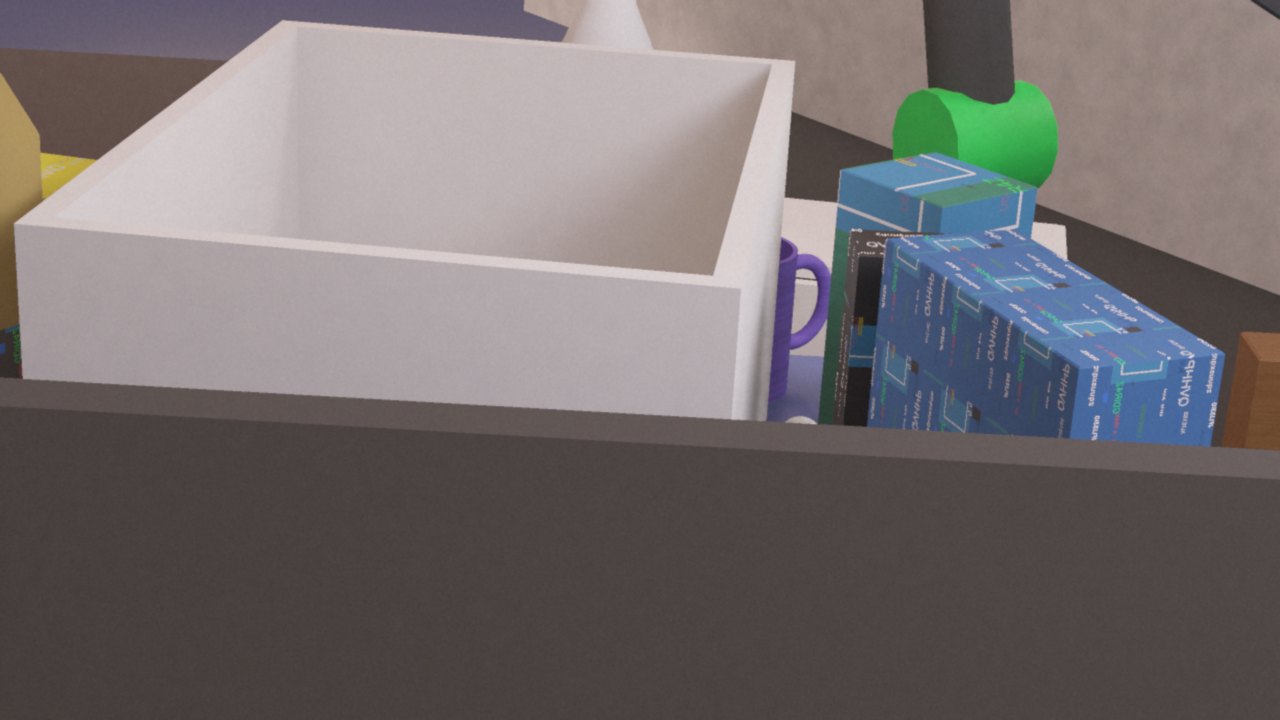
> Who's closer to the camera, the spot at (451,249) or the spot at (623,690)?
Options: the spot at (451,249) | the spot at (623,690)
the spot at (623,690)
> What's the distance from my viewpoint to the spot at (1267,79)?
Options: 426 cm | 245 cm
426 cm
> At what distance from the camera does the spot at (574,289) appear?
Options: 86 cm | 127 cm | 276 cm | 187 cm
86 cm
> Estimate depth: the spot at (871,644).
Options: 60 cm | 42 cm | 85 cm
60 cm
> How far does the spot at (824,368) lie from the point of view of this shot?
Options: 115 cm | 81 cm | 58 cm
115 cm
